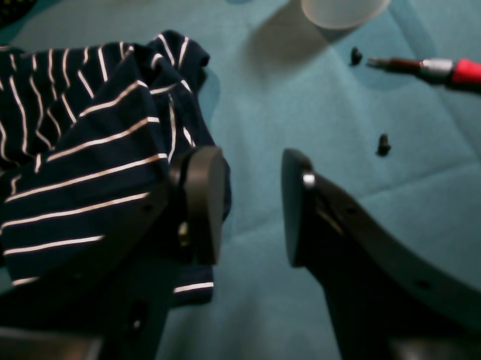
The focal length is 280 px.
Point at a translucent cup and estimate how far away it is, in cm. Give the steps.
Location: (334, 14)
Edges: (305, 14), (378, 14)
Span in pixels = 378 - 305 = 73 px
True span ≈ 6.6 cm
Distance = focal length × true span / span in pixels = 280 × 6.6 / 73 = 25.3 cm
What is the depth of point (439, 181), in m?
0.193
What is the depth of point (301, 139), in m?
0.230
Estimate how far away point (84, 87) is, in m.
0.286
